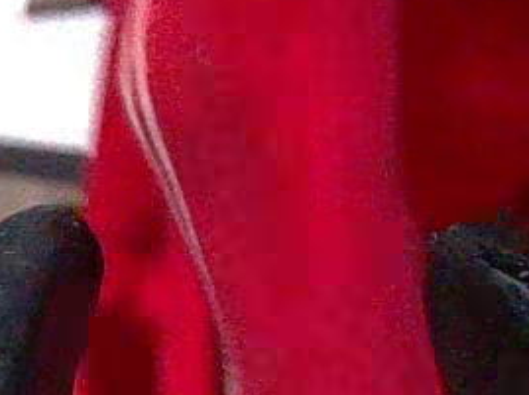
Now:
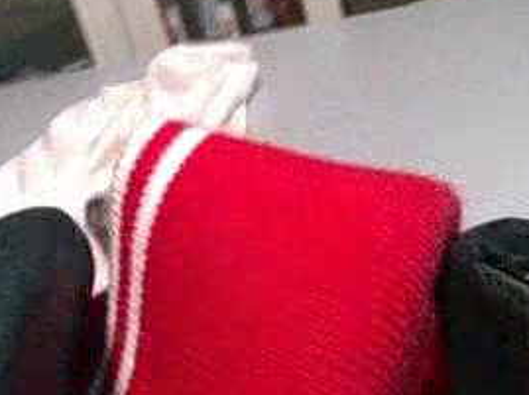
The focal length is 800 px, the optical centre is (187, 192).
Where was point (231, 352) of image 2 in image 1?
moved
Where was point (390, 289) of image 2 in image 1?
moved
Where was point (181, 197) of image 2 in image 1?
moved
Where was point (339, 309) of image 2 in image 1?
moved
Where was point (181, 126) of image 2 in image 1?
moved
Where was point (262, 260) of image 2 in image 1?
moved
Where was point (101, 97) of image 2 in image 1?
out of view
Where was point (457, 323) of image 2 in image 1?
on the gripper
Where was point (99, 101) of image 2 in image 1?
out of view
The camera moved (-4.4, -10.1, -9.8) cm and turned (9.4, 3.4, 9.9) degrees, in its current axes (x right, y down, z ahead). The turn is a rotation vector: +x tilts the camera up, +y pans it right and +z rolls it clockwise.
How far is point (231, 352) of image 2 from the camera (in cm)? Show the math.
Match in image 1: it moved, so can't triangulate
Depth by eye ≈ 8.8 cm
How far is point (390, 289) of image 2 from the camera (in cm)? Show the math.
Match in image 1: it moved, so can't triangulate
Depth by eye ≈ 8.6 cm
